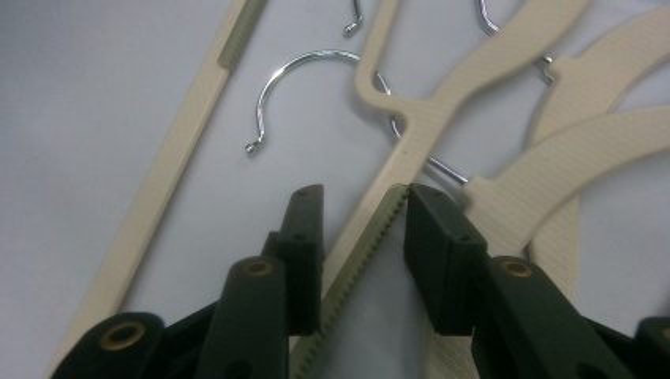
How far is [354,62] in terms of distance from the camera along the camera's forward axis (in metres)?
0.129

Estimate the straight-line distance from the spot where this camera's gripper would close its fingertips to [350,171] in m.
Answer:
0.015

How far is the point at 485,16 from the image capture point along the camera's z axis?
0.129 m

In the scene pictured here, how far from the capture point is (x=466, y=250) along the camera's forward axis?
0.067 metres

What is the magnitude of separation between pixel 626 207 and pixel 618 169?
0.041 ft

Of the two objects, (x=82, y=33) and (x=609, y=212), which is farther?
(x=82, y=33)

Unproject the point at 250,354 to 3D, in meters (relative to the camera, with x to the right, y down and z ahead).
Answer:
(-0.012, 0.023, 0.048)

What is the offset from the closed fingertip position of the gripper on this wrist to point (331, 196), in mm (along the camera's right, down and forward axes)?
(-10, -4, 5)

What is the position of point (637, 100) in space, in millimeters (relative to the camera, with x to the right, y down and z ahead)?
(104, -31, 117)

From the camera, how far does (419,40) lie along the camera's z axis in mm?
129

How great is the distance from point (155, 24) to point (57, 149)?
0.203ft

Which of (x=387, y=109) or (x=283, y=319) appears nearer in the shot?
(x=283, y=319)

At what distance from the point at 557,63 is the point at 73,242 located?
0.183 metres

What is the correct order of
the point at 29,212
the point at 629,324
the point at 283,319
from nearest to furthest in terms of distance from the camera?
the point at 283,319 < the point at 629,324 < the point at 29,212

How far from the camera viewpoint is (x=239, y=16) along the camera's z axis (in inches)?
5.35

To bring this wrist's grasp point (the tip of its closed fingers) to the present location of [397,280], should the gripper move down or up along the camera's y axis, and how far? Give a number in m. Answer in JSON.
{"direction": "down", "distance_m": 0.023}

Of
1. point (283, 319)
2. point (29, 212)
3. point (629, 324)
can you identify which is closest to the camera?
point (283, 319)

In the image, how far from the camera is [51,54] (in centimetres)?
13.9

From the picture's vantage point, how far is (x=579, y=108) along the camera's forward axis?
116 mm

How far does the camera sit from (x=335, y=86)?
127 mm

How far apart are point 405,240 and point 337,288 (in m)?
0.029

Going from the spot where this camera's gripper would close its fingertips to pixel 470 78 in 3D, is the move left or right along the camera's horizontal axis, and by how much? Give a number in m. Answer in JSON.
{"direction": "right", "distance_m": 0.039}

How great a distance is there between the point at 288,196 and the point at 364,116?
40mm

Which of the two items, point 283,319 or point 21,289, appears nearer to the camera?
point 283,319

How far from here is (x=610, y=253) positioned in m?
0.107

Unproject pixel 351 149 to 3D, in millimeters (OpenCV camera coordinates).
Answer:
(6, -14, 121)

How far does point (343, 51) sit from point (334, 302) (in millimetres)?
90
